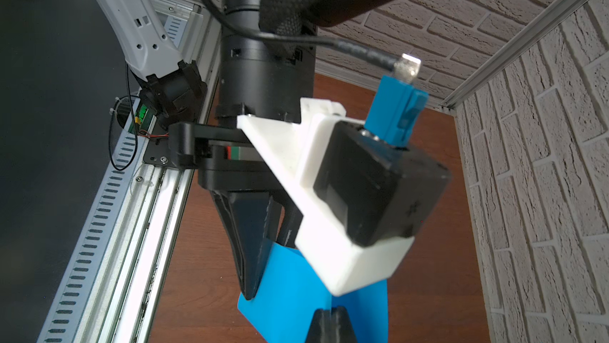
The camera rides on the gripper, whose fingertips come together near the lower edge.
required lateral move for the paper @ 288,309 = Left.
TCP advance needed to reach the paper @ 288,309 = 3 cm.
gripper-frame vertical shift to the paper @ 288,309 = Down by 3 cm.
